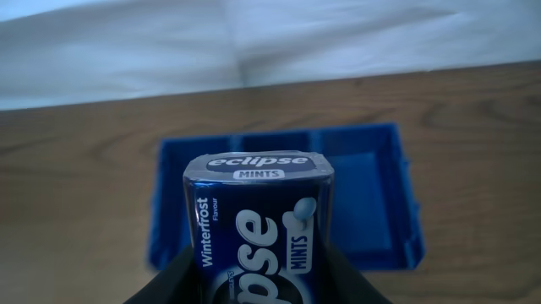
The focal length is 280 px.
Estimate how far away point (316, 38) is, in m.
0.376
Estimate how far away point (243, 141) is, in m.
0.346
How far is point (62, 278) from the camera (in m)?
0.377
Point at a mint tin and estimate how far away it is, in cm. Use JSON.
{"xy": [257, 220], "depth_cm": 6.7}
